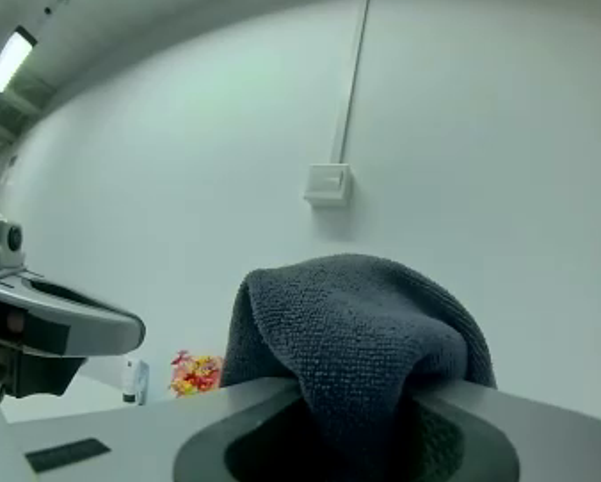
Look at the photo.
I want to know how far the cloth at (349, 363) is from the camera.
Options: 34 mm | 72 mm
72 mm
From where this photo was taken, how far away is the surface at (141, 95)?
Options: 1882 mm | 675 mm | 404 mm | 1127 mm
1127 mm
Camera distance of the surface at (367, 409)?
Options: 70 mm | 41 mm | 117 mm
70 mm
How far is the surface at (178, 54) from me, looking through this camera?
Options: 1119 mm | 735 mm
1119 mm
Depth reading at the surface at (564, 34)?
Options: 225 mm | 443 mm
443 mm
